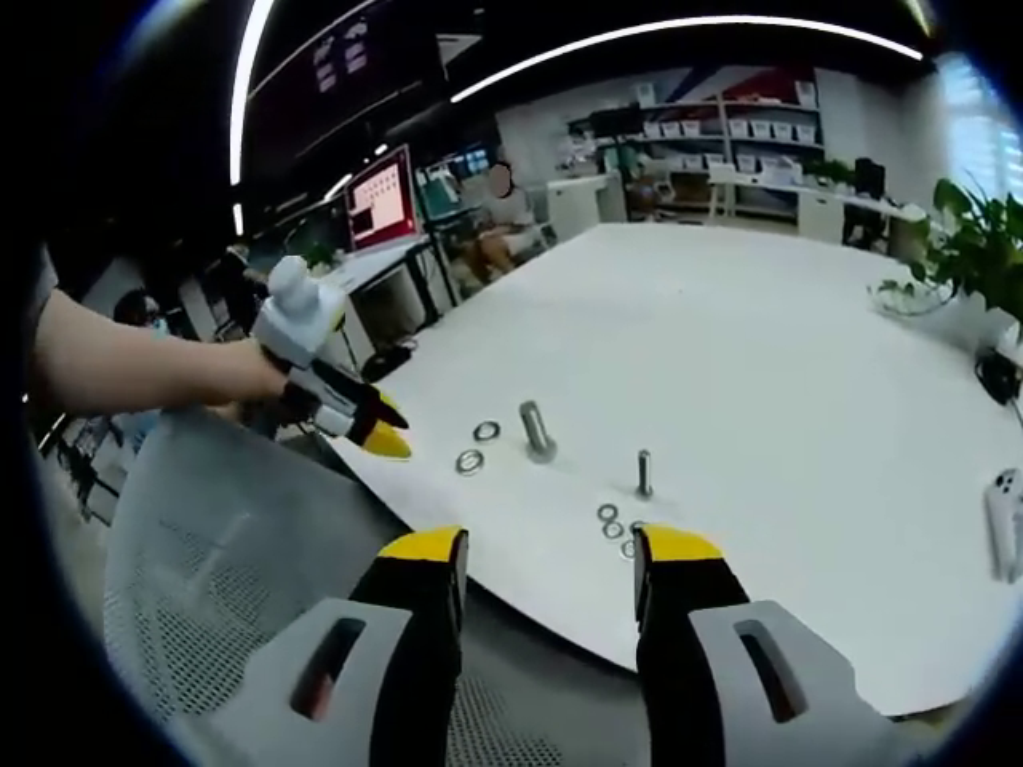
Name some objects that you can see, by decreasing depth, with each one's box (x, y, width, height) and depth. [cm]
1. computer monitor: [345, 145, 74, 106]; 73.2 cm
2. metal washer: [473, 420, 27, 23]; 41.4 cm
3. metal washer: [456, 449, 28, 27]; 37.8 cm
4. silver metal bolt: [519, 401, 37, 62]; 35.2 cm
5. silver metal bolt: [636, 449, 18, 51]; 28.3 cm

